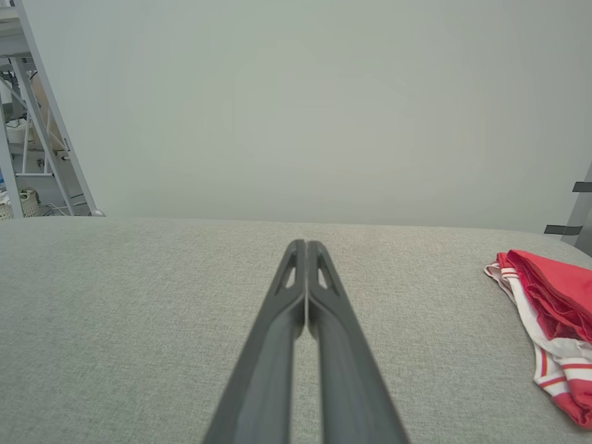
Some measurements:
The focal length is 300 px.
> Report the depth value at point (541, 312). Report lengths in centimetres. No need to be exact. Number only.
27
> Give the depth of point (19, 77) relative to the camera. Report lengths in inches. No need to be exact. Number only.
49
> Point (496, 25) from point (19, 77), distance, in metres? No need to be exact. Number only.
1.73
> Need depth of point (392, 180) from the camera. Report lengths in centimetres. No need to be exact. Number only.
64
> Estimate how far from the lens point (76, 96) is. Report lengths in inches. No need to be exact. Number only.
29
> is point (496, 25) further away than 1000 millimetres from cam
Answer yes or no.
no
